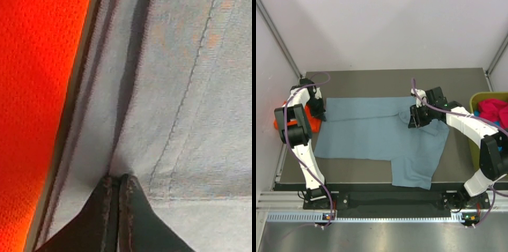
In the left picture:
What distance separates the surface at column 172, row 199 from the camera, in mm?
161 millimetres
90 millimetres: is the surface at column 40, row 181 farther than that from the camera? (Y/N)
Y
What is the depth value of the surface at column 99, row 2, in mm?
109 millimetres
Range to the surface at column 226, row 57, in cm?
12.4 centimetres
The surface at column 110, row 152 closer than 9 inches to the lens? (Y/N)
Y
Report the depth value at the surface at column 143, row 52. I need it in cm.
11.7 centimetres
